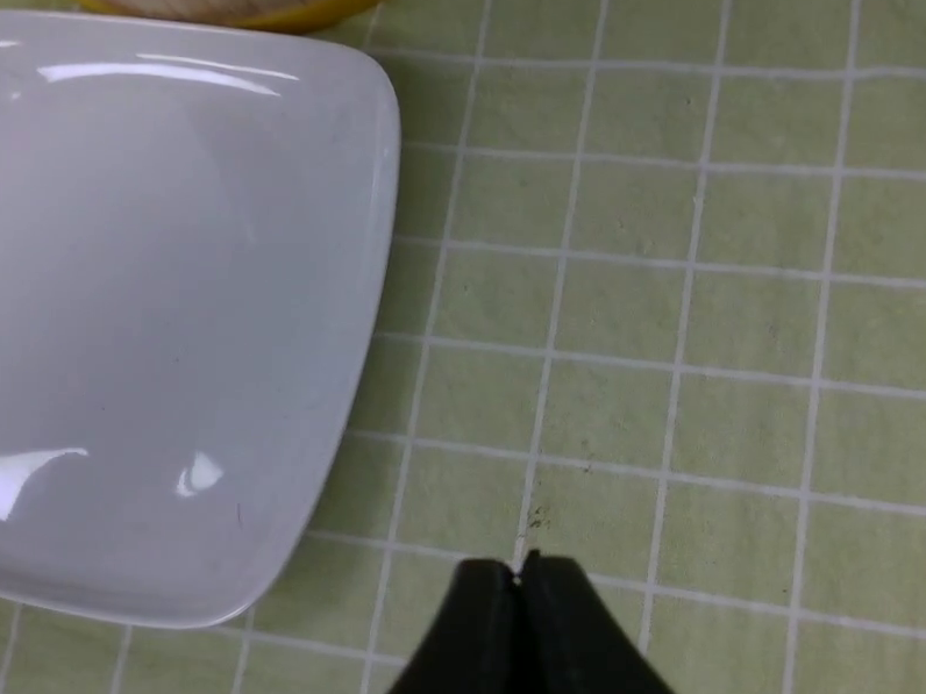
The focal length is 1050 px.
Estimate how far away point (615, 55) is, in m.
0.409
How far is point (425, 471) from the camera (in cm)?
38.6
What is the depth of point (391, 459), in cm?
38.9
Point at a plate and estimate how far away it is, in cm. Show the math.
Pixel: (87, 300)
Opposite edges: (15, 600), (170, 24)
Apparent size = sqrt((170 - 15)^2 + (600 - 24)^2) = 596 px
Physical size: about 23.6 cm
Distance from the camera = focal length * physical size / apparent size = 1050 * 23.6 / 596 = 41.6 cm
